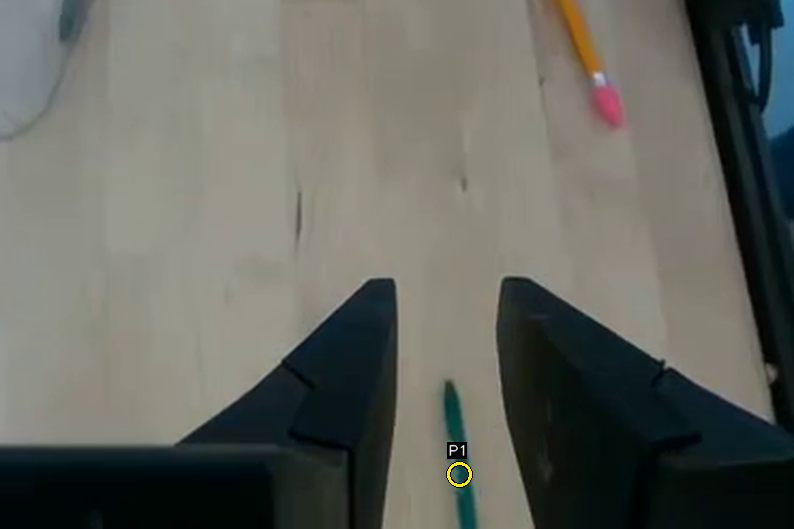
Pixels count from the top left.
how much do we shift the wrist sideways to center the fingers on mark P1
right 2.6cm
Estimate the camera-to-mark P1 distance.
approx. 33.1cm
